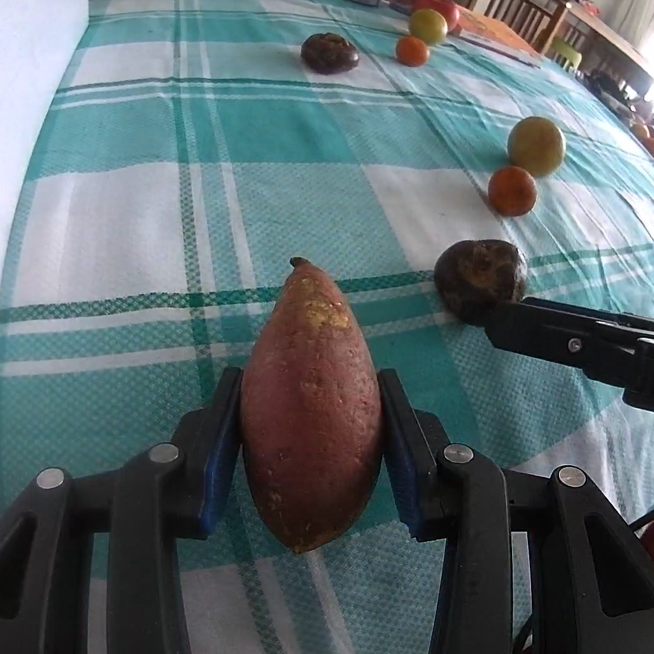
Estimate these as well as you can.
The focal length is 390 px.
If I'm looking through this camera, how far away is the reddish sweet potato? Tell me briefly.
Depth: 8.6cm.
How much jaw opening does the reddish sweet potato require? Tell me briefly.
3.7cm
